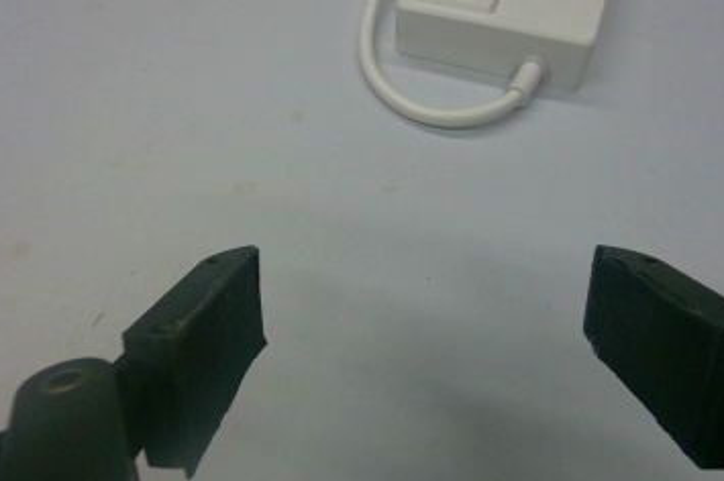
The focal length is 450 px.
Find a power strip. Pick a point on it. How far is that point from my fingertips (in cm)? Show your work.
Where the fingertips would meet: pixel (417, 269), depth ≈ 11.2 cm
Power strip: pixel (480, 35), depth ≈ 18.9 cm
Forward = object depth - fingertip depth = 18.9 - 11.2 = 7.7 cm
Right of the fingertips ≈ 3.3 cm
Down from the fingertips ≈ -9.6 cm
Straight-line distance = √(forward² + right² + down²) = √(7.7² + 3.3² + (-9.6)²) = 12.7 cm
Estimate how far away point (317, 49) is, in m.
0.219
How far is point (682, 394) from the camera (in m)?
0.071
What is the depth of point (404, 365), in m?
0.141
